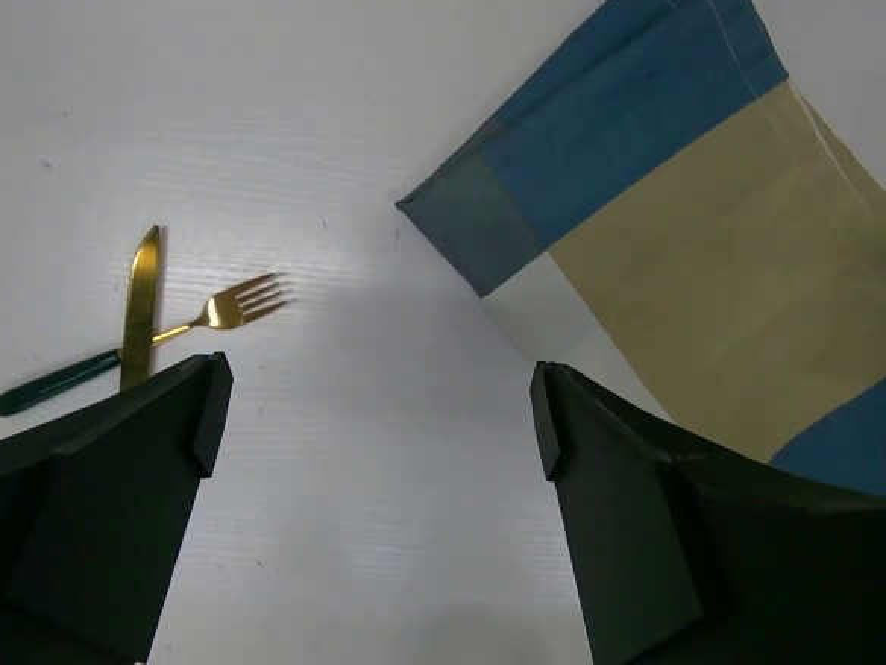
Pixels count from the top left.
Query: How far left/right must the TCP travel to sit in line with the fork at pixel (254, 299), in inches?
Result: Left: 3.3 in
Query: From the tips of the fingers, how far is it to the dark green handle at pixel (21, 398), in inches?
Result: Approximately 12.2 in
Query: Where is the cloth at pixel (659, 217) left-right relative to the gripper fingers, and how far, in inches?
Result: Right: 6.4 in
